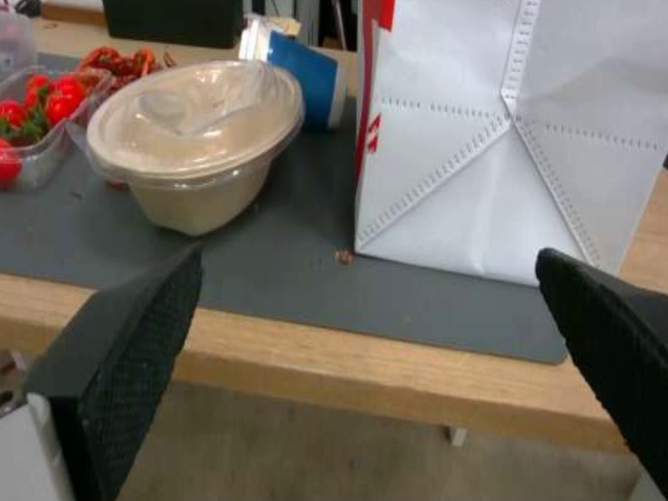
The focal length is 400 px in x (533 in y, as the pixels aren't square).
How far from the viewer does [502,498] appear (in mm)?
1057

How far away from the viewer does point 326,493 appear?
1.02 m

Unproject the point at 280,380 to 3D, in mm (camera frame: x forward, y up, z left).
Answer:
(265, -64, 35)

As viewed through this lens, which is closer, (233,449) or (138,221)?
(138,221)

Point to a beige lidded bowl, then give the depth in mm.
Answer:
[196, 134], 296 mm

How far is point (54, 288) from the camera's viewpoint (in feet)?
0.93

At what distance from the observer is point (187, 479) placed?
1019 mm

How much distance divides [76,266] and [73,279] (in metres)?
0.01

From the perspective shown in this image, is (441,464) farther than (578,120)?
Yes

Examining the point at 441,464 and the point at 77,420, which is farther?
the point at 441,464

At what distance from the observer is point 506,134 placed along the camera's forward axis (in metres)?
0.29

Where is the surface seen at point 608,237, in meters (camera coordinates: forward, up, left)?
(0.310, 0.008, -0.213)

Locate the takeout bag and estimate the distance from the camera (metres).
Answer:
(515, 104), 0.283 metres

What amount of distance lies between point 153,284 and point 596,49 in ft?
0.95

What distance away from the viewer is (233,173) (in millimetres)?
297

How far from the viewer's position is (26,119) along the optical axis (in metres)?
0.42

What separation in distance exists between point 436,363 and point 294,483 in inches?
34.18

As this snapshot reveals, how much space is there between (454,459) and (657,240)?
83.0 centimetres

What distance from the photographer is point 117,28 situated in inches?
28.96
